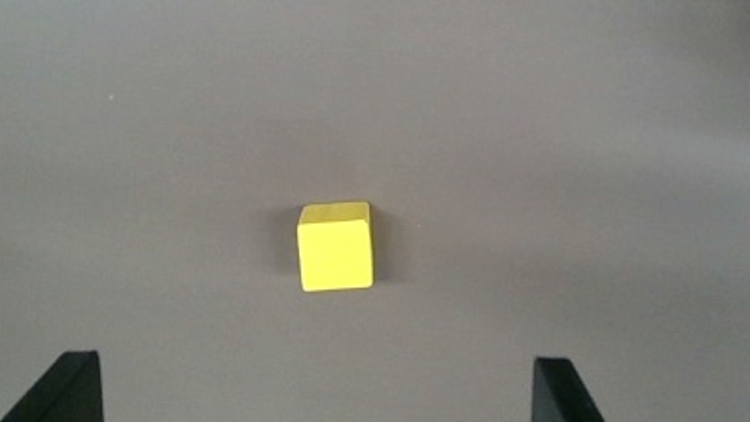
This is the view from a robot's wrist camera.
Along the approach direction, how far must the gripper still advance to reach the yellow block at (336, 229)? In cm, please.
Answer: Approximately 33.8 cm.
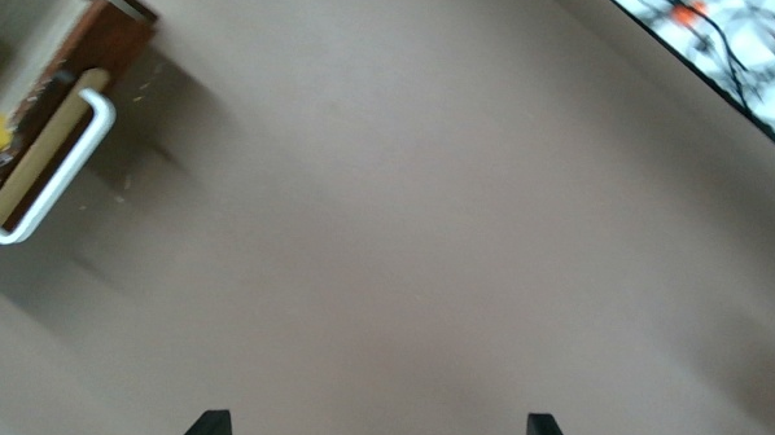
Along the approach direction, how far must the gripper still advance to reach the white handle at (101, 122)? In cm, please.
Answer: Approximately 30.9 cm.
